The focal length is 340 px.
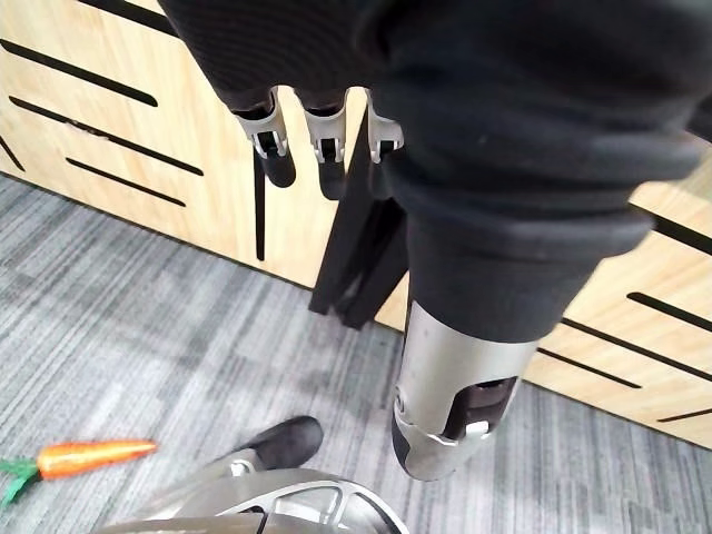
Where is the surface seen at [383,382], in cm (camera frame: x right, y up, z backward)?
(4.0, -23.1, -73.9)

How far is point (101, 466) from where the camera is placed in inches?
21.87

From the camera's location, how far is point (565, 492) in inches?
29.48

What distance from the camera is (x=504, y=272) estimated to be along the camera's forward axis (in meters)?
0.065

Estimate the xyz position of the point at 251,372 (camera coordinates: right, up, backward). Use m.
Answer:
(-0.228, -0.192, -0.678)

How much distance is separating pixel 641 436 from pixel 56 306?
138.9 centimetres

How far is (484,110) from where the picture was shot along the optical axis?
4.9cm

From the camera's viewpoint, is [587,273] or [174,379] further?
[174,379]

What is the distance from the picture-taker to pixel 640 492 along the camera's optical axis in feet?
2.613

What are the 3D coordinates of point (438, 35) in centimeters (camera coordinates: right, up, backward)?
(1.0, 3.4, -4.7)

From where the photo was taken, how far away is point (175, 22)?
6.5 cm

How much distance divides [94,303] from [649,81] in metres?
0.865

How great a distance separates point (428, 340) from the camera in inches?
3.39

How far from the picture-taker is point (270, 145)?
0.507ft

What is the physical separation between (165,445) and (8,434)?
24.3 cm

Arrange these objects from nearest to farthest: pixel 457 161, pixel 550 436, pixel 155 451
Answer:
pixel 457 161 → pixel 155 451 → pixel 550 436

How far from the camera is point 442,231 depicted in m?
0.066

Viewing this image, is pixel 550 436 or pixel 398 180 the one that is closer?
pixel 398 180

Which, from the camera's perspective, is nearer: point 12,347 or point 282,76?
point 282,76

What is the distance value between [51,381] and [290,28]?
2.618ft

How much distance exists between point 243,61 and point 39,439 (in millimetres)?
768

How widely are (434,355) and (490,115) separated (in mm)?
57

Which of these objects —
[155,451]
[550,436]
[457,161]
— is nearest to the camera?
[457,161]
